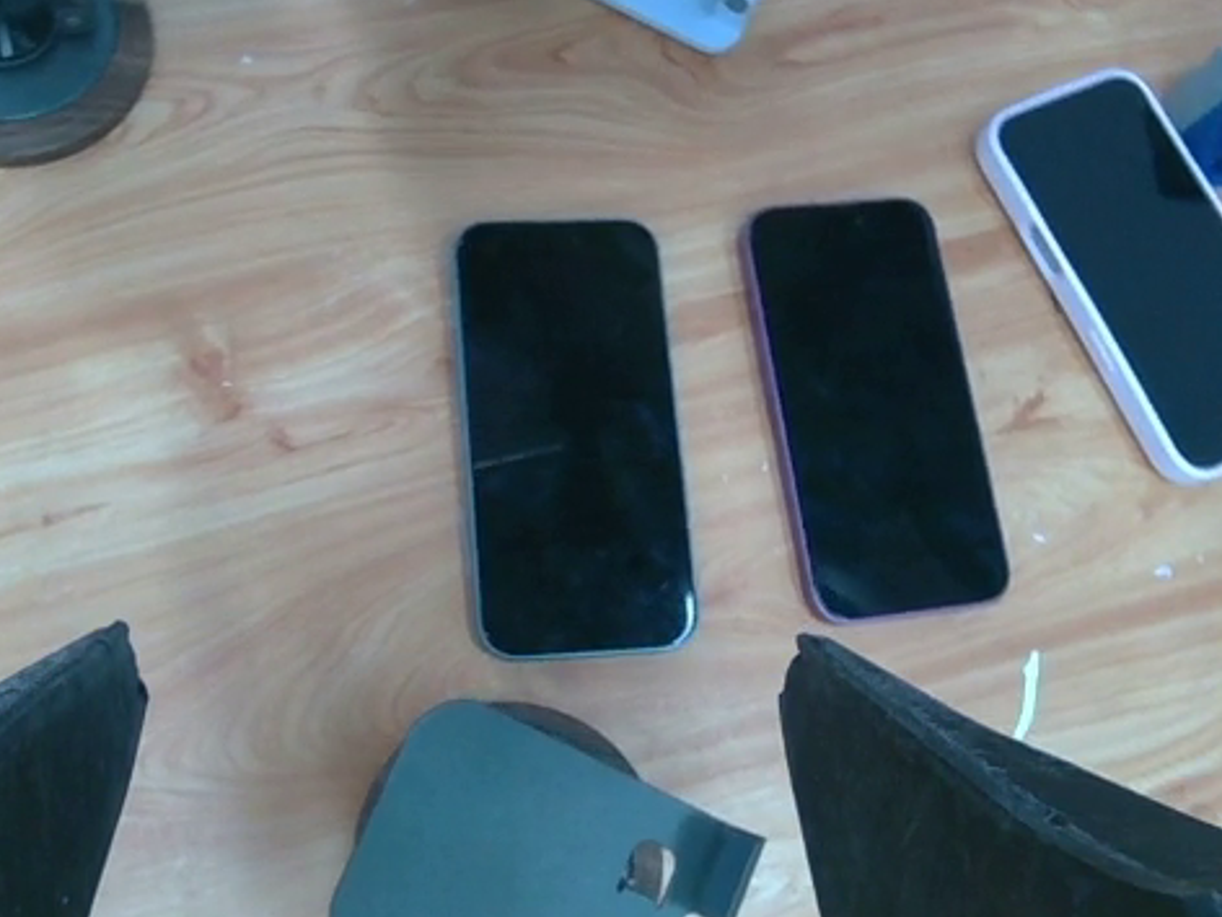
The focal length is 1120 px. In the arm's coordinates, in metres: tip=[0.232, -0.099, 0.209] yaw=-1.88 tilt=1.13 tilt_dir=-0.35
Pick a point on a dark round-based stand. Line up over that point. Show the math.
Dark round-based stand: pixel (1, 29)
Going straight down, the gripper lands at: (418, 711)
Offset right in the picture ≈ -0.138 m
Offset up in the picture ≈ 0.224 m
Picture right, in the arm's axes = (cos(yaw), sin(yaw)) = (cos(-1.88), sin(-1.88)) = (-0.304, -0.953)
Picture up, in the arm's axes = (-sin(yaw), cos(yaw)) = (0.953, -0.304)
Move = offset right × picture right + offset up × picture up = -0.138 × (-0.304, -0.953) + 0.224 × (0.953, -0.304) = (0.255, 0.063) m
Goal = tip + move = (0.232, -0.099) + (0.255, 0.063) = (0.487, -0.036) m
Length of the move = √(0.255² + 0.063²) = 0.263 m
Lined up before the move (within 0.02 m)? 0.263 ≥ 0.02, so no
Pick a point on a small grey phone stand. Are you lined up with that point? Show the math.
Small grey phone stand: pixel (519, 884)
Going straight down, the gripper lands at: (418, 711)
Offset right in the picture ≈ 0.026 m
Offset up in the picture ≈ -0.040 m
Picture right, in the arm's axes = (cos(yaw), sin(yaw)) = (cos(-1.88), sin(-1.88)) = (-0.304, -0.953)
Picture up, in the arm's axes = (-sin(yaw), cos(yaw)) = (0.953, -0.304)
Move = offset right × picture right + offset up × picture up = 0.026 × (-0.304, -0.953) + (-0.040) × (0.953, -0.304) = (-0.046, -0.013) m
Goal = tip + move = (0.232, -0.099) + (-0.046, -0.013) = (0.186, -0.112) m
Length of the move = √((-0.046)² + (-0.013)²) = 0.048 m
Lined up (within 0.02 m)? 0.048 ≥ 0.02, so no
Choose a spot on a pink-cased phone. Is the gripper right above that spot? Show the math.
Pink-cased phone: pixel (1153, 270)
Going straight down, the gripper lands at: (418, 711)
Offset right in the picture ≈ 0.265 m
Offset up in the picture ≈ 0.166 m
Picture right, in the arm's axes = (cos(yaw), sin(yaw)) = (cos(-1.88), sin(-1.88)) = (-0.304, -0.953)
Picture up, in the arm's axes = (-sin(yaw), cos(yaw)) = (0.953, -0.304)
Move = offset right × picture right + offset up × picture up = 0.265 × (-0.304, -0.953) + 0.166 × (0.953, -0.304) = (0.078, -0.303) m
Goal = tip + move = (0.232, -0.099) + (0.078, -0.303) = (0.310, -0.402) m
Length of the move = √(0.078² + (-0.303)²) = 0.313 m
Lined up (within 0.02 m)? 0.313 ≥ 0.02, so no
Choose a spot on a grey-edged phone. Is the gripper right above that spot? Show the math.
Grey-edged phone: pixel (570, 431)
Going straight down, the gripper lands at: (418, 711)
Offset right in the picture ≈ 0.052 m
Offset up in the picture ≈ 0.097 m
Picture right, in the arm's axes = (cos(yaw), sin(yaw)) = (cos(-1.88), sin(-1.88)) = (-0.304, -0.953)
Picture up, in the arm's axes = (-sin(yaw), cos(yaw)) = (0.953, -0.304)
Move = offset right × picture right + offset up × picture up = 0.052 × (-0.304, -0.953) + 0.097 × (0.953, -0.304) = (0.077, -0.079) m
Goal = tip + move = (0.232, -0.099) + (0.077, -0.079) = (0.309, -0.178) m
Length of the move = √(0.077² + (-0.079)²) = 0.110 m
Lined up (within 0.02 m)? 0.110 ≥ 0.02, so no
